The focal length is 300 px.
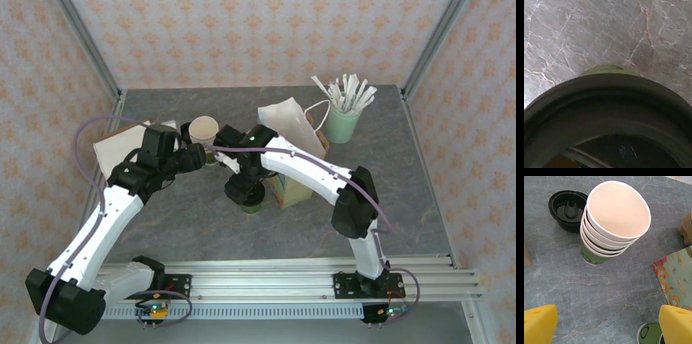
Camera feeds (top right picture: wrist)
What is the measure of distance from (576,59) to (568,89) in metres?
0.11

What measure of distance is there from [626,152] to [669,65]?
12.5 cm

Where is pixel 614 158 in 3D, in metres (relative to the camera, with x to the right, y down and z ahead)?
(0.002, 0.025, 0.099)

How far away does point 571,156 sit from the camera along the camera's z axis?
0.10 meters

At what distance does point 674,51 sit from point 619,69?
1.66 inches

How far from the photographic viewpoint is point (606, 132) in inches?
3.71

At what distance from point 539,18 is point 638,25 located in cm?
6.8

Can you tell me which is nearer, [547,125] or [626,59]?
[547,125]

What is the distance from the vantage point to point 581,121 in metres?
0.10

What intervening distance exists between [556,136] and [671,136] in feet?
0.12

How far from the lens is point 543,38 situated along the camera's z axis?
0.21 meters

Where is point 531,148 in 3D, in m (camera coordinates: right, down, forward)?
(-0.026, 0.022, 0.099)

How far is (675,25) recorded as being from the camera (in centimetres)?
20.5

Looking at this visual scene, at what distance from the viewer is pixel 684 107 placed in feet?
0.34

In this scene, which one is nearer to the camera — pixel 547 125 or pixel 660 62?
pixel 547 125

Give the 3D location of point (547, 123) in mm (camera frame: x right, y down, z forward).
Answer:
(-21, 14, 103)

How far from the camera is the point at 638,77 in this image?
4.16 inches

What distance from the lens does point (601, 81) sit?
0.10m

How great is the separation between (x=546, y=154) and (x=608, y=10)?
13.2cm

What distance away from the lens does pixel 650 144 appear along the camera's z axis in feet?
0.32
